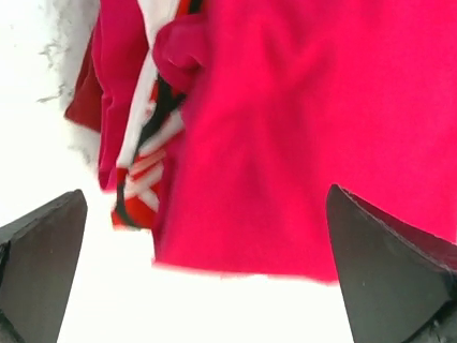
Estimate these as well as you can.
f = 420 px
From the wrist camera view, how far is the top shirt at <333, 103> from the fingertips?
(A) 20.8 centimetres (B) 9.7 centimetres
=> B
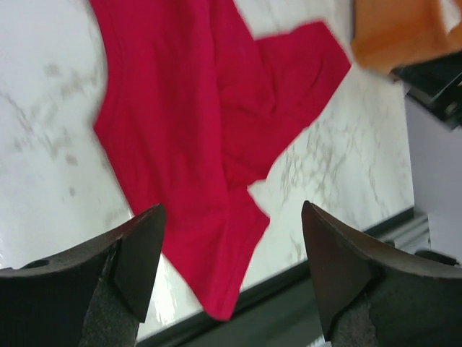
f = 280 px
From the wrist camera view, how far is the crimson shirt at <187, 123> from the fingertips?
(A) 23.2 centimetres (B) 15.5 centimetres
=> A
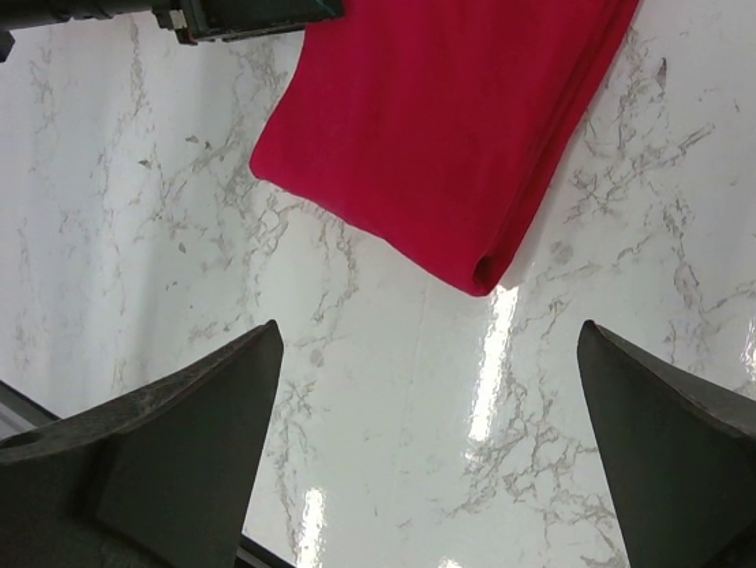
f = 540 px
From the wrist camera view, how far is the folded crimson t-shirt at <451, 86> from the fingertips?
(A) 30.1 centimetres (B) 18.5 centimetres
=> B
